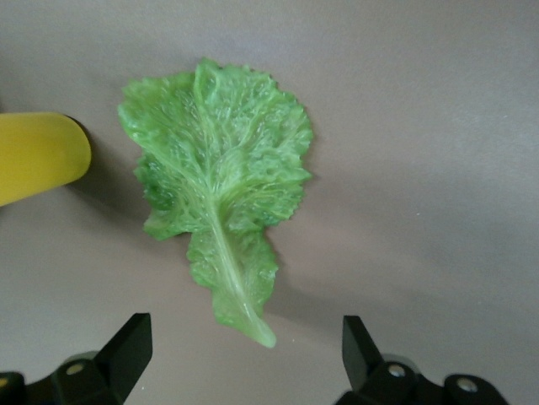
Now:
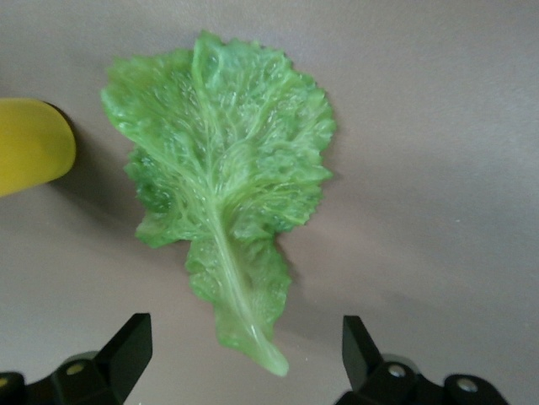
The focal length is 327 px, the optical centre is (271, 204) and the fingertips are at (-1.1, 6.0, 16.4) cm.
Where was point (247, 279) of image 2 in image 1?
[240, 265]
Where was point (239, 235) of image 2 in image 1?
[233, 228]
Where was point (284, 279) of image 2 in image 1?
[272, 266]
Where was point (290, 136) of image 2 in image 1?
[275, 143]
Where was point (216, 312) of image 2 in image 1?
[214, 295]
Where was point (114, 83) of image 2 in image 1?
[129, 100]
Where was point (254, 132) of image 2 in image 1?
[246, 140]
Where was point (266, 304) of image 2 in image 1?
[257, 287]
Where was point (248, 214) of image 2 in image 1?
[241, 210]
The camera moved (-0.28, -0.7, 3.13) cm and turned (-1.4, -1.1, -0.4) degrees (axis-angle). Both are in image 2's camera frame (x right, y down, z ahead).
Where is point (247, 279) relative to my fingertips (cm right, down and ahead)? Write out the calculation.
In image 1: (240, 265)
Lens distortion: small
Without the rotation = (240, 265) rotated by (1.4, 1.1, 0.4) degrees = (246, 256)
Disparity in y = 256 - 279 = -23 px
Pixels from centre = 256 - 204 = 52 px
Depth = (focal length * move down - pixels from centre * move ahead) / disparity = (327 * (-0.7) - 52 * 3.13) / (-23) = (-228.9 - 162.76) / (-23) = -391.66 / (-23) = 17.0 cm
Right of the camera = (x - centre x) * depth / focal length = (247 - 271) * 17.0 / 327 = -1.2 cm
Down from the camera = (y - centre y) * depth / focal length = (279 - 204) * 17.0 / 327 = 3.9 cm
From the fingertips = (right, down, depth) - fingertips = (-1.2, 3.9, 17.0) - (-1.1, 6.0, 16.4) = (-0.1, -2.1, 0.6) cm
Between the fingers? no
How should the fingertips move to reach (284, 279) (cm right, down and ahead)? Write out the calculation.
In image 1: (272, 266)
Lens distortion: small
Without the rotation = (272, 266) rotated by (1.4, 1.1, 0.4) degrees = (278, 258)
Disparity in y = 258 - 279 = -21 px
Pixels from centre = 258 - 204 = 54 px
Depth = (focal length * move down - pixels from centre * move ahead) / disparity = (327 * (-0.7) - 54 * 3.13) / (-21) = (-228.9 - 169.02) / (-21) = -397.92 / (-21) = 18.9 cm
Right of the camera = (x - centre x) * depth / focal length = (284 - 271) * 18.9 / 327 = 0.8 cm
Down from the camera = (y - centre y) * depth / focal length = (279 - 204) * 18.9 / 327 = 4.3 cm
From the fingertips = (right, down, depth) - fingertips = (0.8, 4.3, 18.9) - (-1.1, 6.0, 16.4) = (1.9, -1.7, 2.5) cm
Between the fingers? no
